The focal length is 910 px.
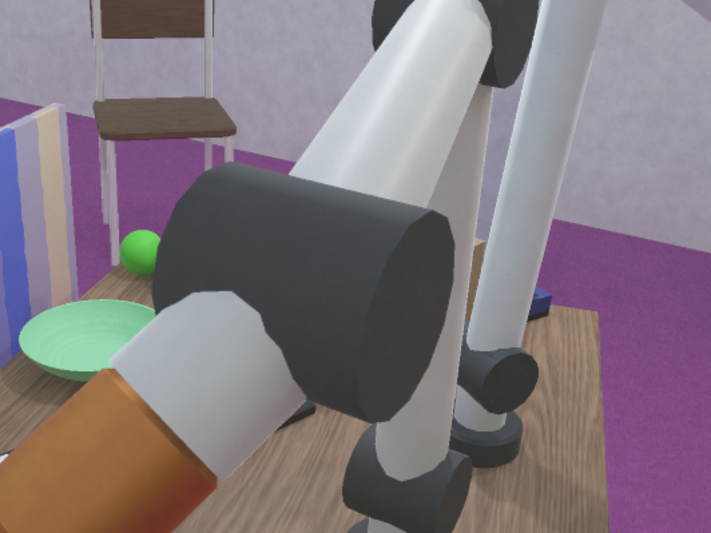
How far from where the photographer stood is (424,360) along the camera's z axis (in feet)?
1.118

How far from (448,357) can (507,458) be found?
32.8cm

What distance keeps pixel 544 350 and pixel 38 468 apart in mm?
991

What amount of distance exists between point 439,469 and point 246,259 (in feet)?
1.526

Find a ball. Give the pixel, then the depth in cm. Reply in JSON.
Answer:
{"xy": [139, 251], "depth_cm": 128.9}

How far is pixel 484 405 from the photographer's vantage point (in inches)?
36.52

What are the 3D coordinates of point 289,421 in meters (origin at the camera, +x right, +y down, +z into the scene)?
(-0.073, 0.172, 1.002)

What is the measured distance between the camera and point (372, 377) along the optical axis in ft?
0.979

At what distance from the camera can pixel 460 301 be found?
666 millimetres

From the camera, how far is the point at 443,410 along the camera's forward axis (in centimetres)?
70.3

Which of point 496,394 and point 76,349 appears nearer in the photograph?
point 496,394

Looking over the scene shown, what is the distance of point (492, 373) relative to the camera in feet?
2.999

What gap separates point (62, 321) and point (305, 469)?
40.1cm

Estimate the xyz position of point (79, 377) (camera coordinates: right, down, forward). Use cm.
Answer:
(-31.4, 12.6, 101.3)

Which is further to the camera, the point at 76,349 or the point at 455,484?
the point at 76,349

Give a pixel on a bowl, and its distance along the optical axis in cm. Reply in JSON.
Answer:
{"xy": [82, 335], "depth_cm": 113.6}

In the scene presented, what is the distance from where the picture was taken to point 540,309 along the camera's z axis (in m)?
1.286

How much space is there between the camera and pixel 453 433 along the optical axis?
0.960m

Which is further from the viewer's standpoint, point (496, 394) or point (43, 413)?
point (43, 413)
